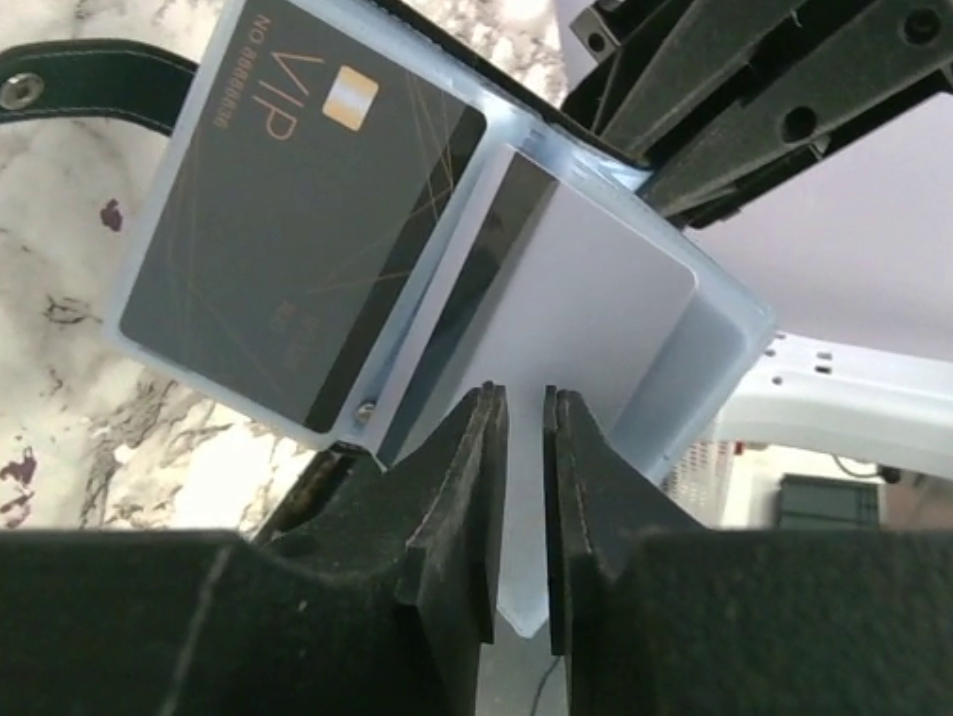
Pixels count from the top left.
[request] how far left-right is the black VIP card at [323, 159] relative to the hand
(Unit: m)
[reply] 0.041 m left
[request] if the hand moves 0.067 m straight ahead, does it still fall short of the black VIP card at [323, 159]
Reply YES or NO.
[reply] NO
